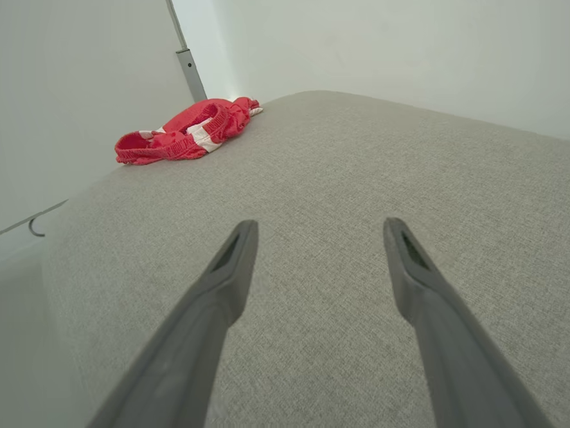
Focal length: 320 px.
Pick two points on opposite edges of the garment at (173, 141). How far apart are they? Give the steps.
Real size ≈ 21.4 cm
Endpoints: (124, 163), (258, 103)
Size in the image = √((258 − 124)² + (163 − 103)²) = 147 px
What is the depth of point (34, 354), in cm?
61.8
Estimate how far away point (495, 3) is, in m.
0.445
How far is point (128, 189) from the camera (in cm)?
37.7
